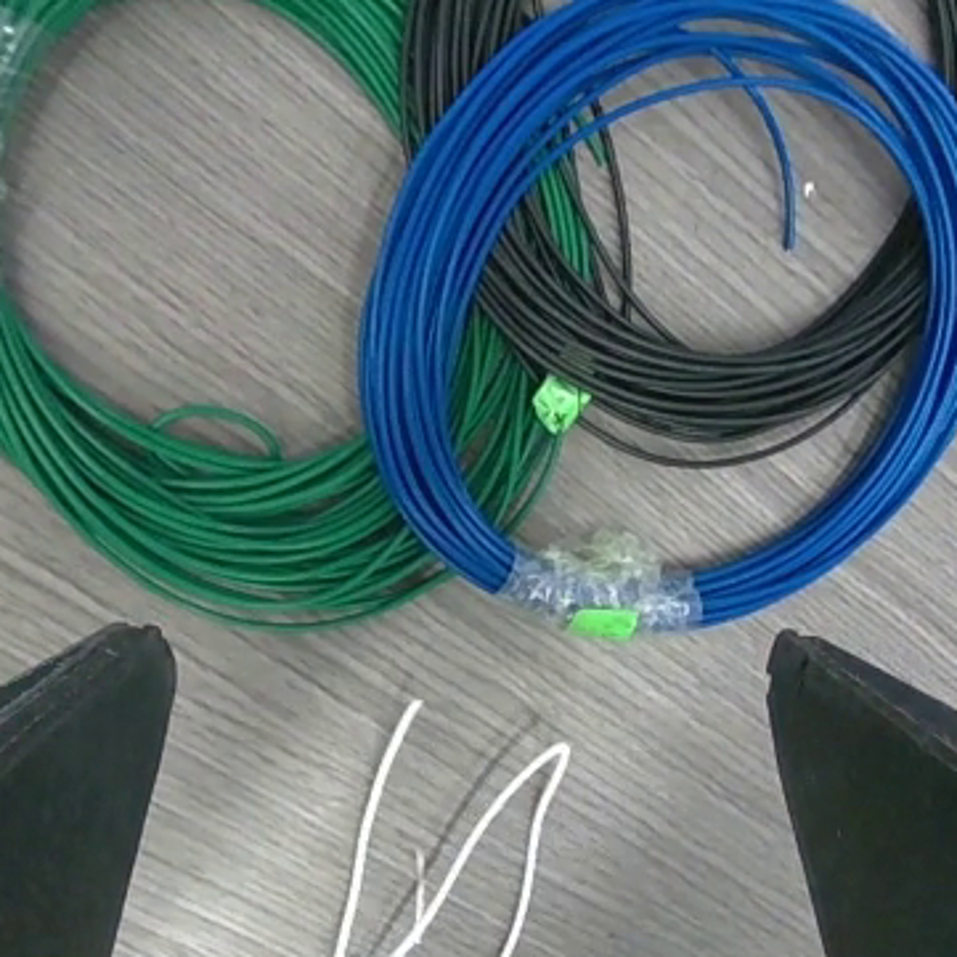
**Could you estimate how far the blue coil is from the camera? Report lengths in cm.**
Around 19.9 cm.

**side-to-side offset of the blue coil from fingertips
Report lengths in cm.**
Right: 1.0 cm.

